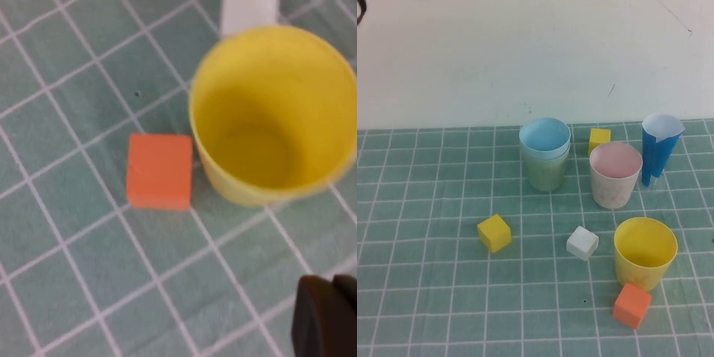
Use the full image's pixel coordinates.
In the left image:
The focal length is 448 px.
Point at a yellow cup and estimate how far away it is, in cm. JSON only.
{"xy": [277, 111], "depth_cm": 28.1}
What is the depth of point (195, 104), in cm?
23.0
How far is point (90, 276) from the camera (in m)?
0.281
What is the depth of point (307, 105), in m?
0.256
